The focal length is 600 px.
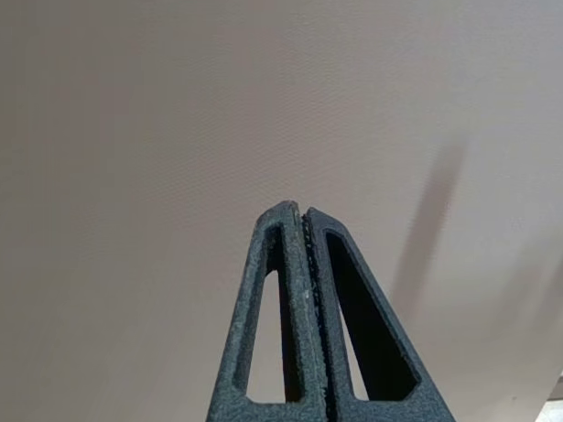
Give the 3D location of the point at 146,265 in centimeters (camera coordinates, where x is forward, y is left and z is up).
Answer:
(52.2, 12.1, -4.8)

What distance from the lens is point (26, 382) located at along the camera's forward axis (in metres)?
0.59

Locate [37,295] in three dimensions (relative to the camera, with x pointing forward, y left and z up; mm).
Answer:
(521, 220, -76)

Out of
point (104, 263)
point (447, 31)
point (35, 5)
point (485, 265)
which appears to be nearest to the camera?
point (35, 5)

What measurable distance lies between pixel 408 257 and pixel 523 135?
14.7 cm

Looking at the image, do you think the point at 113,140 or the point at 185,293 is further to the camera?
the point at 185,293

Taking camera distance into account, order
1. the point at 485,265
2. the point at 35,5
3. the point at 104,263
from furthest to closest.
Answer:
the point at 485,265, the point at 104,263, the point at 35,5

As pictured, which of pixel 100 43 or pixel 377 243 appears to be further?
pixel 377 243

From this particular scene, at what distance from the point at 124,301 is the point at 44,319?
78 mm

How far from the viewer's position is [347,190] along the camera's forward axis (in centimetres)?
51.1

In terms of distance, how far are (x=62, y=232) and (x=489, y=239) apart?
1.276ft

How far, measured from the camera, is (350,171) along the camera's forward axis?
0.50 m

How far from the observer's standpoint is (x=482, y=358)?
0.69 metres

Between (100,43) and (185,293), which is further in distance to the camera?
(185,293)

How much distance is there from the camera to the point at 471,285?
60.8cm

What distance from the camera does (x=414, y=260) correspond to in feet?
1.88

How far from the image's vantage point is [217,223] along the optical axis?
0.51m

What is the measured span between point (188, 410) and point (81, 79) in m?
0.40

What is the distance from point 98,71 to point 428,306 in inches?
15.60

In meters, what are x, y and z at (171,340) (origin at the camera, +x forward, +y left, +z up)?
(0.584, 0.111, -0.129)

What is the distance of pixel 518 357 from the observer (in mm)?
701

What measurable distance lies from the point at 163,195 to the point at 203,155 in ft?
0.16

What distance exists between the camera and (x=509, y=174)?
1.738 ft
